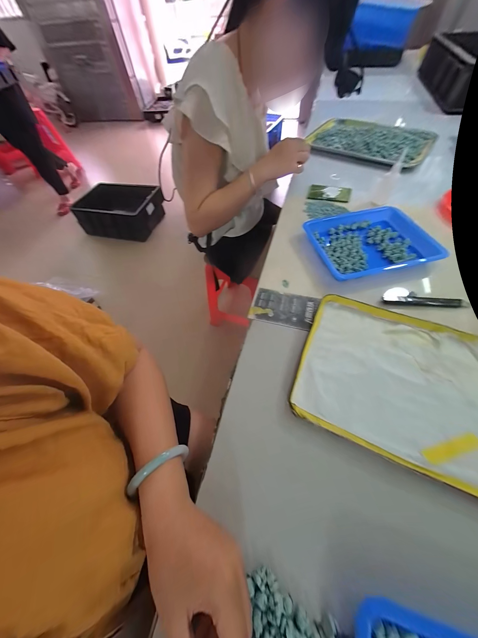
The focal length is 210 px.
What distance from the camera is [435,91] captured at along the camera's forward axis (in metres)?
0.830

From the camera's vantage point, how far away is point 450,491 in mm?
218

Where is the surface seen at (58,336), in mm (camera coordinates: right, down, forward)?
(-142, 13, 164)

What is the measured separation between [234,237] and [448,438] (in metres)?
0.674

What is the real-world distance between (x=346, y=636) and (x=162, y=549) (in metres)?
0.171

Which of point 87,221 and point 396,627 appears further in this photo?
point 87,221

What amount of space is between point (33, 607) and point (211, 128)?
0.650 meters

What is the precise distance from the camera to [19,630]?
0.400ft

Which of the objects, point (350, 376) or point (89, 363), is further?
point (350, 376)

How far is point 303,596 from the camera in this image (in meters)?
0.187

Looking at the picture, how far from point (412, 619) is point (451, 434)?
0.170 metres

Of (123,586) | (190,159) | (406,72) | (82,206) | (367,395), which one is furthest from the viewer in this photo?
(82,206)

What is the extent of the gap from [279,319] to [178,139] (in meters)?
0.513

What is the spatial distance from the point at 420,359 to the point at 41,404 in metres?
0.416

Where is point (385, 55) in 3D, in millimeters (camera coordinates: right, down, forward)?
(793, -1427, 1135)

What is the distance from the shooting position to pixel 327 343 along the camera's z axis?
30.6 centimetres

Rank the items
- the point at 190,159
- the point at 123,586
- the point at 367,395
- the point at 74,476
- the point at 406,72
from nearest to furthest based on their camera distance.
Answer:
the point at 74,476
the point at 123,586
the point at 367,395
the point at 190,159
the point at 406,72

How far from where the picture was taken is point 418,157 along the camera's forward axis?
0.584 metres

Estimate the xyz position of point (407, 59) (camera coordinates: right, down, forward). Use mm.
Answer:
(902, -1389, 1121)

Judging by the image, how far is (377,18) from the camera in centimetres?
105.0

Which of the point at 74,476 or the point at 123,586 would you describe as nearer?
the point at 74,476

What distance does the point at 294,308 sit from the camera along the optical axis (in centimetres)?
35.5

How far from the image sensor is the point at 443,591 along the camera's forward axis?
17.5 centimetres
